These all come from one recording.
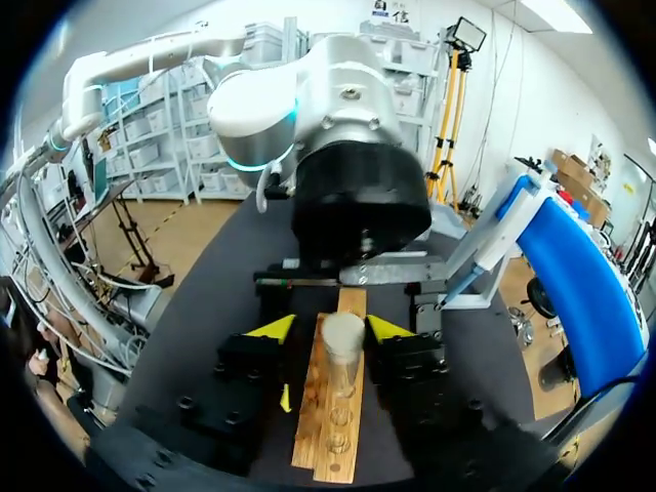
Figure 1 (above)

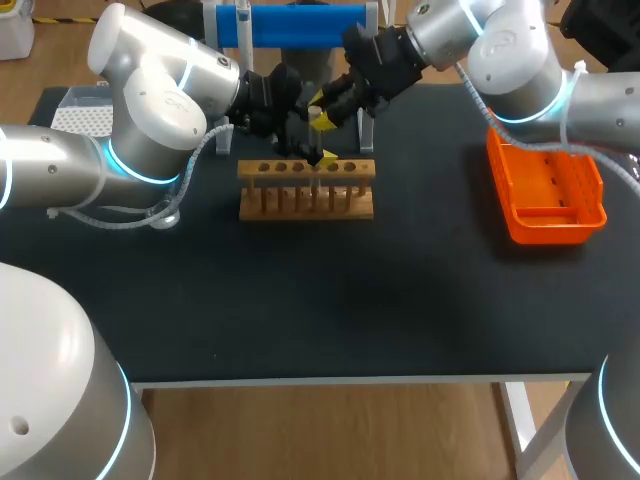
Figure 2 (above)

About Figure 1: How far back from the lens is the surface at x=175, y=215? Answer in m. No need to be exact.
2.0
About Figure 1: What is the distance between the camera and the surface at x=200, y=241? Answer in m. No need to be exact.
1.6
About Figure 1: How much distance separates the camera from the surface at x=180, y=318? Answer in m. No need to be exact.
0.3
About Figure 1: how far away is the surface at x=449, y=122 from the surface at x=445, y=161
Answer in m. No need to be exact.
0.5
